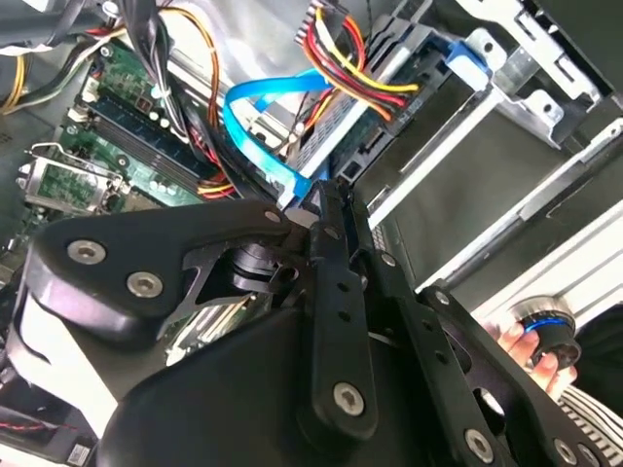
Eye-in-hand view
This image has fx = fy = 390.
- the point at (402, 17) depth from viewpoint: 0.21 m
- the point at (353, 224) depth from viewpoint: 0.14 m
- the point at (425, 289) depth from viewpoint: 0.12 m
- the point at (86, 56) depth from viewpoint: 0.27 m
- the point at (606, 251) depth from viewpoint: 0.37 m
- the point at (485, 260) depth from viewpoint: 0.17 m
